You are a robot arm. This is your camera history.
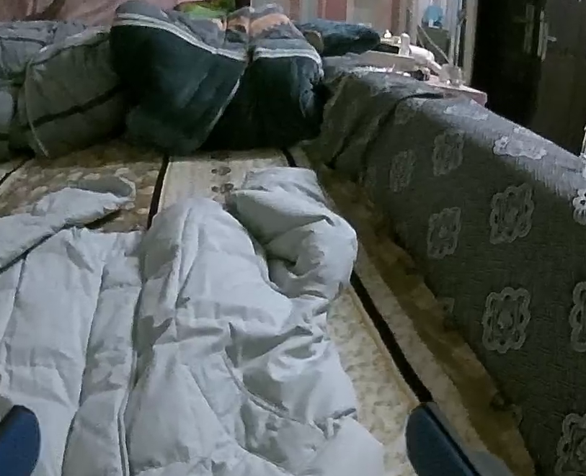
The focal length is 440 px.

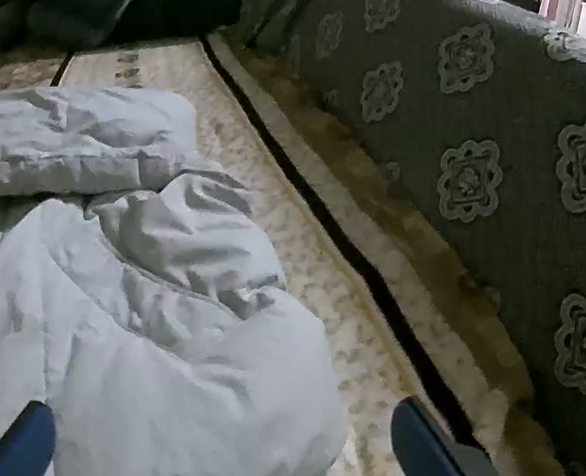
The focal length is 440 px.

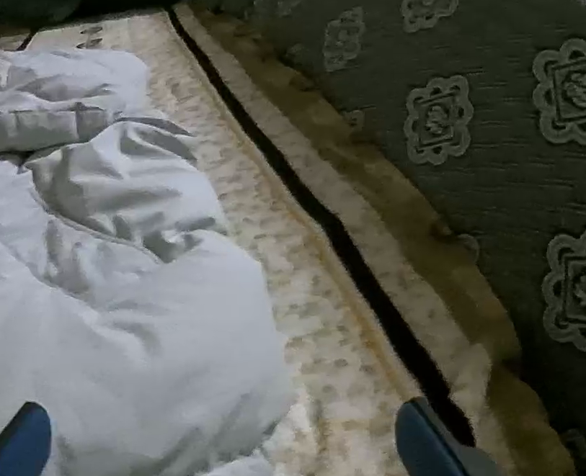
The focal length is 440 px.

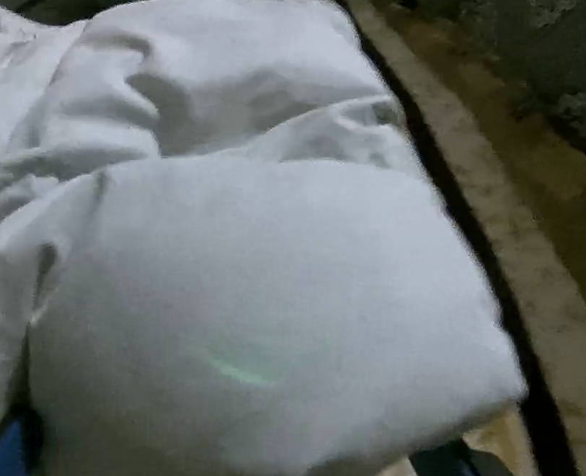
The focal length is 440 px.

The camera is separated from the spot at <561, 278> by 174 millimeters.
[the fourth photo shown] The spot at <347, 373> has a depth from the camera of 75 millimeters.
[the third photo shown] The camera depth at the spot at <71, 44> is 677 millimeters.
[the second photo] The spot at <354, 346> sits 301 millimeters from the camera.
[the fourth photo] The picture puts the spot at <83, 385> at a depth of 79 millimeters.
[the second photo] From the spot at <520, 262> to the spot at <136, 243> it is 282 millimeters.
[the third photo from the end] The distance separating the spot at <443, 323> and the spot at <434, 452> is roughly 242 millimeters.
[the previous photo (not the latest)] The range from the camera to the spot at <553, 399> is 230 millimeters.
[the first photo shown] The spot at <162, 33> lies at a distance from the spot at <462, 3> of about 1880 millimeters.
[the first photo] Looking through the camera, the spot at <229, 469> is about 283 millimeters away.
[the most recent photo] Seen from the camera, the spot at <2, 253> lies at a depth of 85 millimeters.
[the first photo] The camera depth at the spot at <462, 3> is 2124 millimeters.
